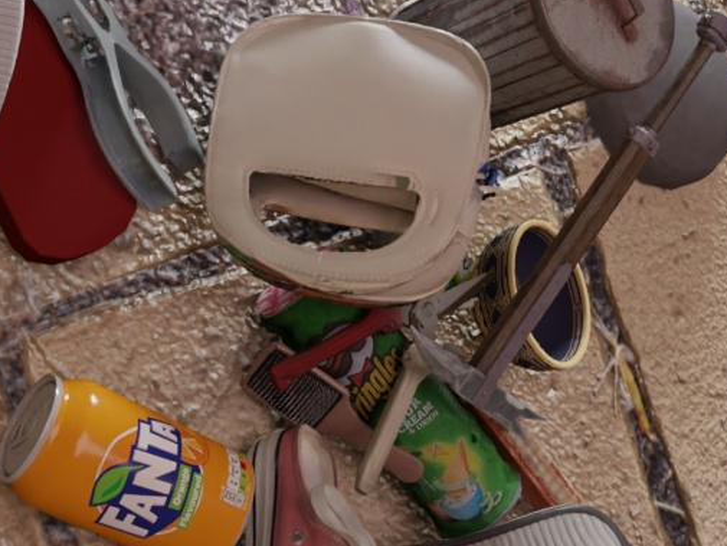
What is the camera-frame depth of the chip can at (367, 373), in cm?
91.4
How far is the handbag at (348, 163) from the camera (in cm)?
87.5
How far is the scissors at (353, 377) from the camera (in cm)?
86.6
